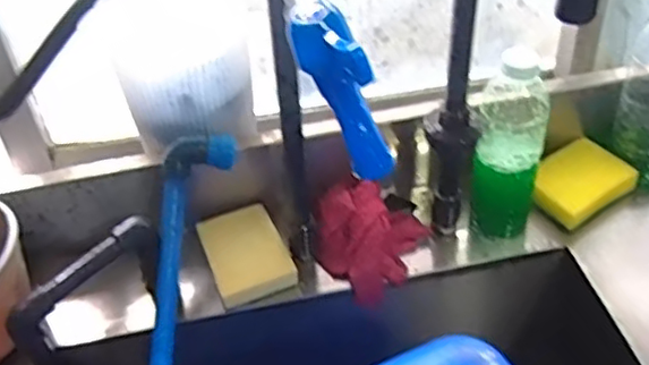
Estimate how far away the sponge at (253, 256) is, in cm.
69.4
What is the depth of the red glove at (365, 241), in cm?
69.5
